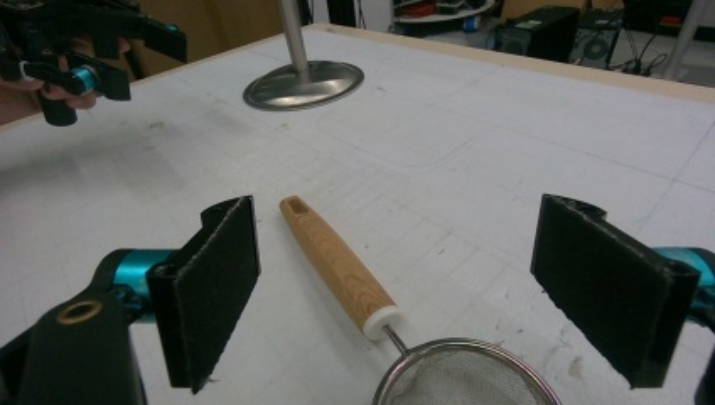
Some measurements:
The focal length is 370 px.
**Question:** Work out how far point (122, 164) is from the camera's viewpoint.
**Answer:** 34.8 cm

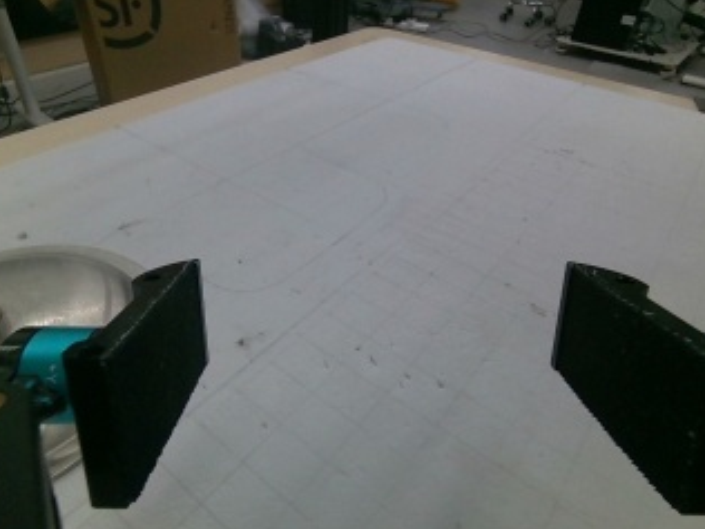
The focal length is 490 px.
**Question:** Work out how far point (413, 106) is from the camera's viewpoint.
**Answer:** 45.9 cm

